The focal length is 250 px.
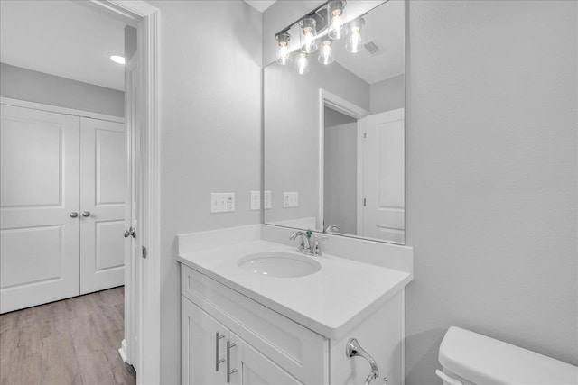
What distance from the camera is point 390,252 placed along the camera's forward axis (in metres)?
1.08

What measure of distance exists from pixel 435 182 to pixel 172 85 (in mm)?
1306

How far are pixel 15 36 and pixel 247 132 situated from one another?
2.21 m

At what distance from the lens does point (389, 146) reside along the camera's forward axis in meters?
1.12

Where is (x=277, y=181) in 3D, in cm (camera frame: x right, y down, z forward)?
(-7, -7, 164)

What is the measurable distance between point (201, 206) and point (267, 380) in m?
0.88

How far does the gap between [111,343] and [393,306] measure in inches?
86.4

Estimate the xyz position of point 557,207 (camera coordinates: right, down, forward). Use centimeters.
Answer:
(81, 5, 75)

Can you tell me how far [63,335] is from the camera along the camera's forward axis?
2.06 m

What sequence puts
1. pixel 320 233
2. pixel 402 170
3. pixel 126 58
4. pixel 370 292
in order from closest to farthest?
pixel 370 292
pixel 402 170
pixel 320 233
pixel 126 58

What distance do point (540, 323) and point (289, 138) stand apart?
1.37 metres

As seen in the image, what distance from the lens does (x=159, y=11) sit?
1221 millimetres

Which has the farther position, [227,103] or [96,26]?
[96,26]

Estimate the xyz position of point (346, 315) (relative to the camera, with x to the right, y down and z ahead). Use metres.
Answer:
(0.16, 0.34, 0.68)

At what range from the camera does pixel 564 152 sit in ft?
2.43

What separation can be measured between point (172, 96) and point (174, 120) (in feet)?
0.40

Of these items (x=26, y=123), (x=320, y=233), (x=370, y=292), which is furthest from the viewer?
(x=26, y=123)

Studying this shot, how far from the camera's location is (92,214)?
2898mm

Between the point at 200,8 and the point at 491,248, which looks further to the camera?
the point at 200,8

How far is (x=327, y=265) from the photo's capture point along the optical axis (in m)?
1.14

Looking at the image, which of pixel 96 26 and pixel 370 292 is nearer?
pixel 370 292

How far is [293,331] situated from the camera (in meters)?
0.73

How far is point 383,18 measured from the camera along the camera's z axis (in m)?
1.12
